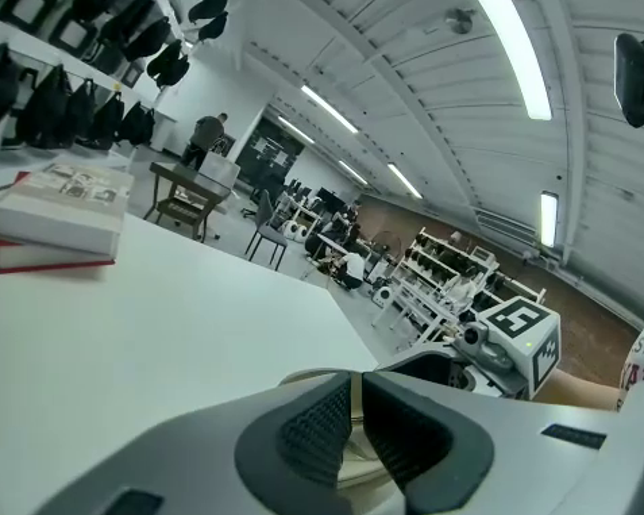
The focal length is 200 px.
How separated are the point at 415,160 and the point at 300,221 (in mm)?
2750

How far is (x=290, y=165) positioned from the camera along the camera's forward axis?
178.16 inches

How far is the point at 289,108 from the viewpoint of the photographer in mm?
4003

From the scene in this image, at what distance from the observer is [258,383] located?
224 millimetres

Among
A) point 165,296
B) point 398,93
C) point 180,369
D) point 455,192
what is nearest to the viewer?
point 180,369

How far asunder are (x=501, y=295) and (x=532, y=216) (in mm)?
1479

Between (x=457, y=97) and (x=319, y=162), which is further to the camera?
(x=319, y=162)

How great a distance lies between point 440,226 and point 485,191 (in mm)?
1358

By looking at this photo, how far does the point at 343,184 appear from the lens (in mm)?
4674

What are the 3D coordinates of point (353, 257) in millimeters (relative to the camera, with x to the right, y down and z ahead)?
(518, -3, 3378)

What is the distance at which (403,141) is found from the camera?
3.326m

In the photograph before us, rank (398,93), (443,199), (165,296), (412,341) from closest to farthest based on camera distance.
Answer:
(165,296) < (398,93) < (412,341) < (443,199)

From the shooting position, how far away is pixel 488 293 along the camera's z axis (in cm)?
285.6

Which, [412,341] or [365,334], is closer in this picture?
[365,334]

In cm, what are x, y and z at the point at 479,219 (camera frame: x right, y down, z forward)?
(316.7, -83.2, 337.6)

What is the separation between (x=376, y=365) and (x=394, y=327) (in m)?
2.873

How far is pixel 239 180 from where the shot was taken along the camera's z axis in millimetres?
4442

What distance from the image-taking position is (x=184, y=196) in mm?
1923

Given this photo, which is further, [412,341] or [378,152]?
[378,152]

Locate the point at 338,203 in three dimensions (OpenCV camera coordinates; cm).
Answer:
(34.3, -120.3, 444.8)

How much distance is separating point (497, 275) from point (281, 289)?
159.62 inches

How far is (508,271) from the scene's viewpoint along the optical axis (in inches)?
112.57

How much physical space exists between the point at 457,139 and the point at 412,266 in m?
2.657
